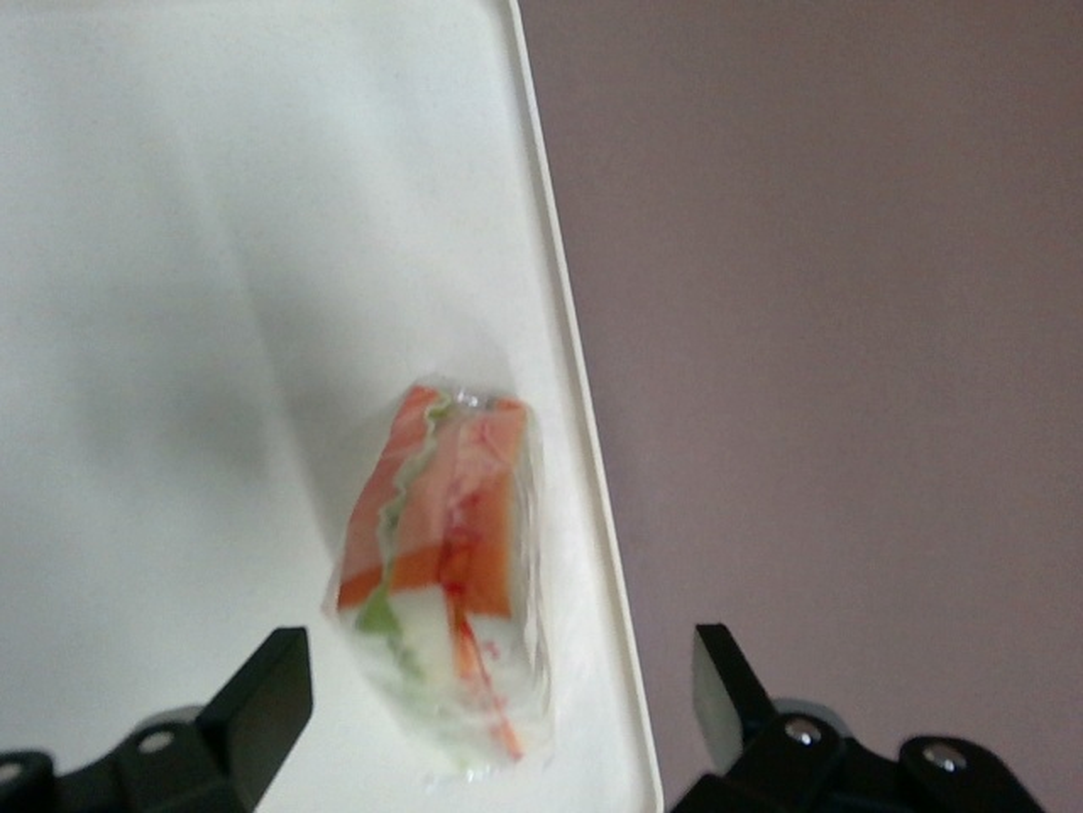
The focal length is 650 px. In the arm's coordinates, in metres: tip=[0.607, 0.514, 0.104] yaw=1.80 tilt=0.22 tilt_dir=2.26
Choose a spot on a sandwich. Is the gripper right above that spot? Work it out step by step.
Sandwich: pixel (445, 566)
Spot straight below the gripper: (505, 622)
Error right in the image ~ -0.014 m
Error up in the image ~ 0.015 m
Image right, in the arm's axes = (cos(yaw), sin(yaw)) = (cos(1.80), sin(1.80)) = (-0.227, 0.974)
Image up, in the arm's axes = (-sin(yaw), cos(yaw)) = (-0.974, -0.227)
Move = error right * image right + error up * image up = -0.014 * (-0.227, 0.974) + 0.015 * (-0.974, -0.227) = (-0.011, -0.017) m
New position = tip + move = (0.607, 0.514) + (-0.011, -0.017) = (0.596, 0.497) m
Distance to move = sqrt((-0.011)**2 + (-0.017)**2) = 0.02025 m
Lined up (within 0.02 m)? 0.02025 >= 0.02, so no
